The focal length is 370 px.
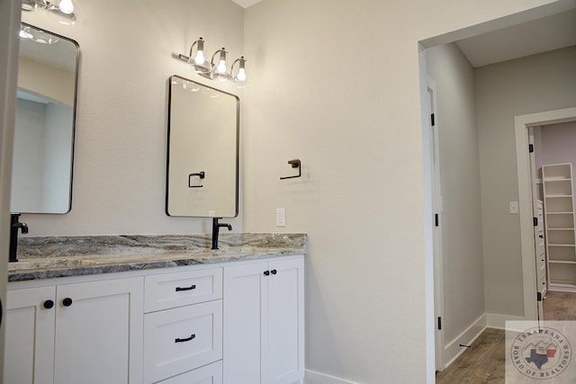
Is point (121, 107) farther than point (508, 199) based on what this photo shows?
No

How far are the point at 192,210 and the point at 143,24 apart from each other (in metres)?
1.17

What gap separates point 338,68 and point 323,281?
1369 mm

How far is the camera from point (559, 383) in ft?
8.33

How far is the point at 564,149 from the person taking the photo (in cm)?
642

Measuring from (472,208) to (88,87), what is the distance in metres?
3.44

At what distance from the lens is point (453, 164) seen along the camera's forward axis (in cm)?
331

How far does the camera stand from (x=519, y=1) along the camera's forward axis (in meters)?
1.77

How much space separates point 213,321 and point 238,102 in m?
1.67

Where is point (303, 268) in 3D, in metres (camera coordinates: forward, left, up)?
(2.44, -0.10, -0.50)

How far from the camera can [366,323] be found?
7.13ft

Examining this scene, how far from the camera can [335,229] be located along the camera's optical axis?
2.35m

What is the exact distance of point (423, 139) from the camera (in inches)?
80.4

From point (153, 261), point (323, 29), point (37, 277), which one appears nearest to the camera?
point (37, 277)

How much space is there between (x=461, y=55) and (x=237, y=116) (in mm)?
2457

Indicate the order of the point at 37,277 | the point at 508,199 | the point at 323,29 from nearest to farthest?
the point at 37,277 → the point at 323,29 → the point at 508,199

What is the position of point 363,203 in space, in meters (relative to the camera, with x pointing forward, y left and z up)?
(2.24, -0.45, -0.07)

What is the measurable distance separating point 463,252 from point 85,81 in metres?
3.24

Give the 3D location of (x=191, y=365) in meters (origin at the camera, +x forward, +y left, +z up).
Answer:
(1.70, 0.44, -0.79)

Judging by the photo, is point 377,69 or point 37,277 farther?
point 377,69

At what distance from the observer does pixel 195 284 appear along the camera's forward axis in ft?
5.76

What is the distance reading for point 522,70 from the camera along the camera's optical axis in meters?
3.86

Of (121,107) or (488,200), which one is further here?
(488,200)
